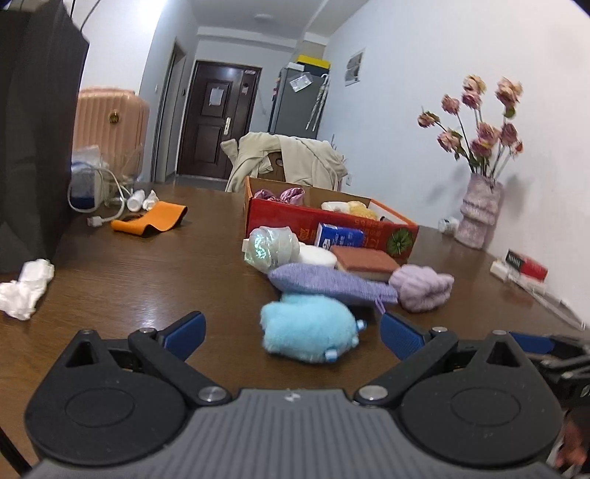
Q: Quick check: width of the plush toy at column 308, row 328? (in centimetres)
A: around 8.6 centimetres
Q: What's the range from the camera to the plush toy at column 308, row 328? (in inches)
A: around 8.6 inches
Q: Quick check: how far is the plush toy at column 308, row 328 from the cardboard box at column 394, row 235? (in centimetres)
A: around 33.6 centimetres
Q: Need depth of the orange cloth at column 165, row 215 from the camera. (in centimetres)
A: around 43.5 centimetres
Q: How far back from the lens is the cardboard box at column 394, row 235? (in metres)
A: around 0.492 metres
